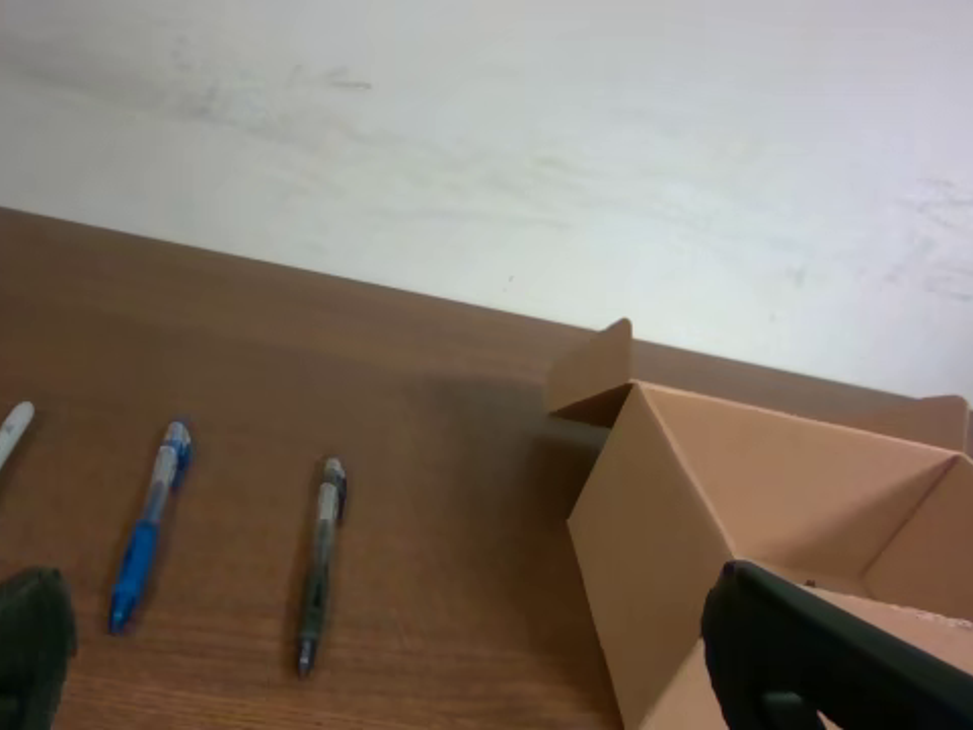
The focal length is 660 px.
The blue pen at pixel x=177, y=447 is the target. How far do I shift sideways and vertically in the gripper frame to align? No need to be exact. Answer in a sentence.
It's 12 cm left and 13 cm down in the gripper's frame.
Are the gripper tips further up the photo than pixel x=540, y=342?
No.
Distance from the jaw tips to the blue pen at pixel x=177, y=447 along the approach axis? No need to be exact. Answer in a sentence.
The remaining forward travel before the fingers are even with the blue pen at pixel x=177, y=447 is 23 cm.
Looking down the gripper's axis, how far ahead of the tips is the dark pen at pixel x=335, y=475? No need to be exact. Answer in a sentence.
Counting only the direction the gripper points, the dark pen at pixel x=335, y=475 is ahead of the jaw tips by 23 cm.
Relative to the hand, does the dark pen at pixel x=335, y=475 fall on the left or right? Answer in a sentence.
Relative to the end effector, the dark pen at pixel x=335, y=475 falls on the left.
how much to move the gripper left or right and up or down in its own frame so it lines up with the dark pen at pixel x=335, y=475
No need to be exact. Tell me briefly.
Go 3 cm left and 15 cm down.
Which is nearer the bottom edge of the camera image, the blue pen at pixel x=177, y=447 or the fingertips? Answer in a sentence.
The fingertips are closer to the bottom edge than the blue pen at pixel x=177, y=447.
